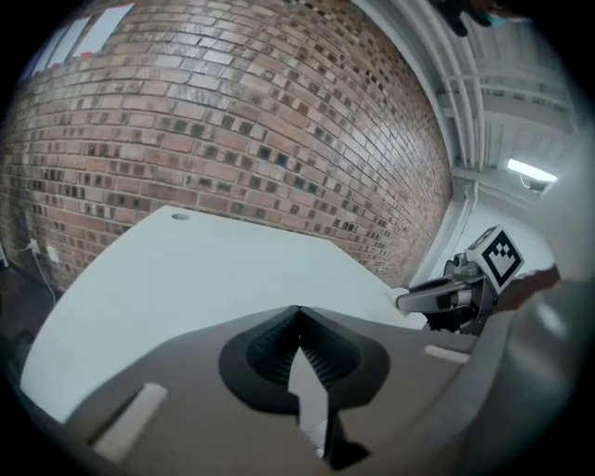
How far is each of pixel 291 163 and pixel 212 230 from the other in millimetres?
407

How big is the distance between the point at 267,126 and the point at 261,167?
16.2 cm

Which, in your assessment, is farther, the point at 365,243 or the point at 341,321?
the point at 365,243

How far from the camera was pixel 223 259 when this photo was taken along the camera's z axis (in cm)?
28.4

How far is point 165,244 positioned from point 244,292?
0.206 m

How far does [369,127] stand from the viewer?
0.617 metres

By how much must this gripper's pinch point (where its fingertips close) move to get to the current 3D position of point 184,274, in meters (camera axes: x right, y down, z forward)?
(-0.200, 0.012, 0.089)

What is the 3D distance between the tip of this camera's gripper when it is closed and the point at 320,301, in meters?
0.189

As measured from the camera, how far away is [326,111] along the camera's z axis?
0.500m

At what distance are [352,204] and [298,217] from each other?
357 millimetres

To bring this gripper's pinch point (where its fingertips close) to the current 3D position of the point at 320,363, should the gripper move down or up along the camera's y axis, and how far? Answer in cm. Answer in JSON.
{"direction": "down", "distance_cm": 3.3}

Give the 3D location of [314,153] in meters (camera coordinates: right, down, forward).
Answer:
(0.080, -0.372, 0.571)

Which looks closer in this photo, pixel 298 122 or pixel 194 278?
pixel 194 278

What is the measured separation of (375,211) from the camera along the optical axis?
0.910m

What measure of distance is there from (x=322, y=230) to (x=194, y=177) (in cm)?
64.6

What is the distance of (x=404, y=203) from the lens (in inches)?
41.63

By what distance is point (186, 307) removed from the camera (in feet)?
0.495

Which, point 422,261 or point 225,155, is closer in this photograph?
point 225,155

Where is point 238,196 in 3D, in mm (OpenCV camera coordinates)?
(-231, -160, 522)

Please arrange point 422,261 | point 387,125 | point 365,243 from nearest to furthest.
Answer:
point 387,125 → point 365,243 → point 422,261

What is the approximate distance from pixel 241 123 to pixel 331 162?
0.430 m

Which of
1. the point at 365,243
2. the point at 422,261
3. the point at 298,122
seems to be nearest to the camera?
the point at 298,122

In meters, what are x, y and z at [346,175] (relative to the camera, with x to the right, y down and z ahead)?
(0.263, -0.328, 0.687)

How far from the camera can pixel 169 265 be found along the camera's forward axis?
198 mm

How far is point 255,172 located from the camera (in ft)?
1.671

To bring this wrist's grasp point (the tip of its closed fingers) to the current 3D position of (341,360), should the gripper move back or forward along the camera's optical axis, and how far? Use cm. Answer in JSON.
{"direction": "back", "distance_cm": 5.0}

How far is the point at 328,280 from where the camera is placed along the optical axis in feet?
1.221
